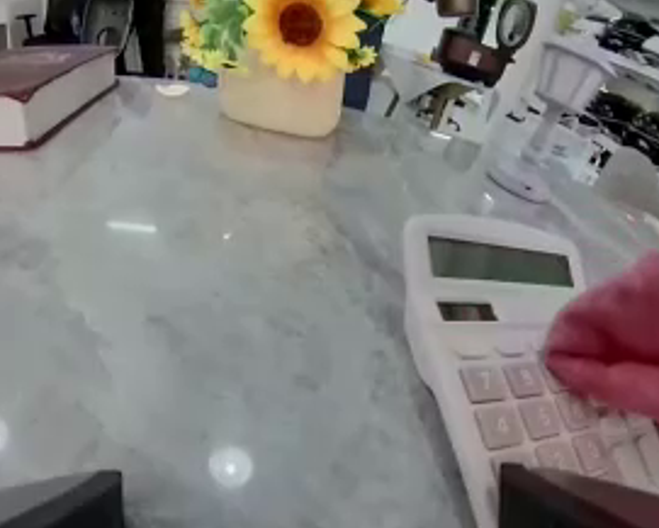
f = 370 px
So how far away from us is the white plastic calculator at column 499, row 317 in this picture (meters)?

0.156

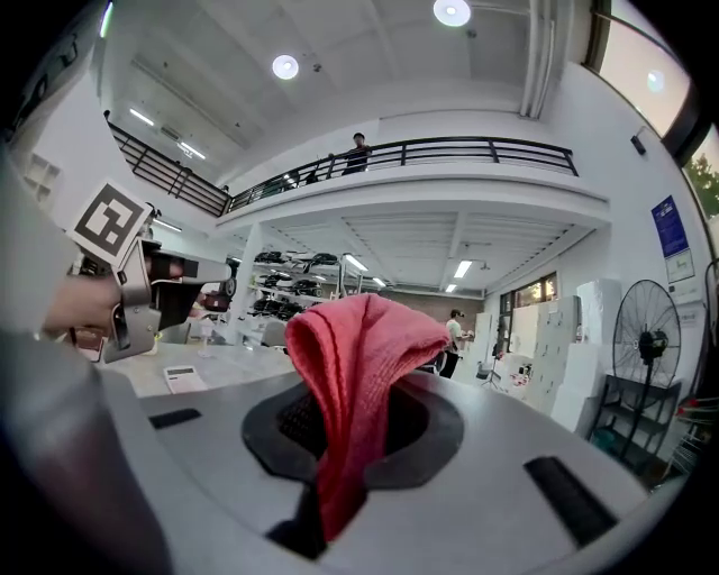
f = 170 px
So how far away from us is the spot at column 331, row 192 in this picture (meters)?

2.254

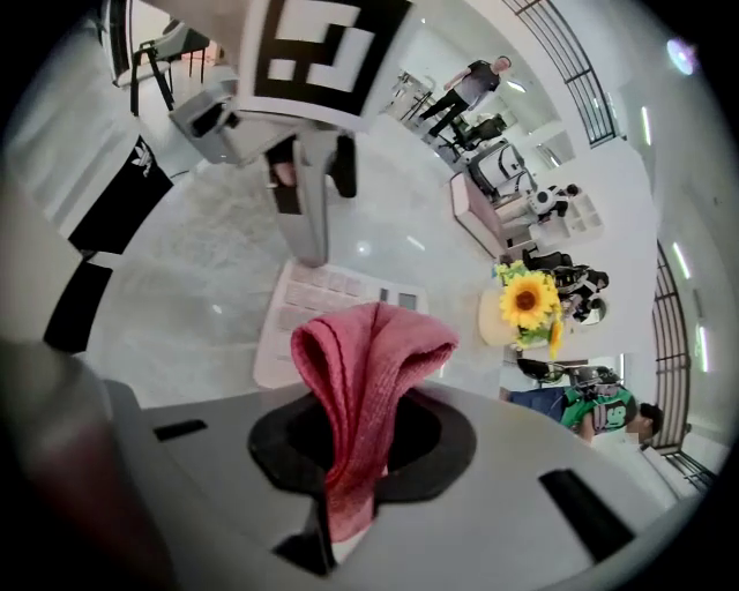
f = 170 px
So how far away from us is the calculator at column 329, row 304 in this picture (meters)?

0.155

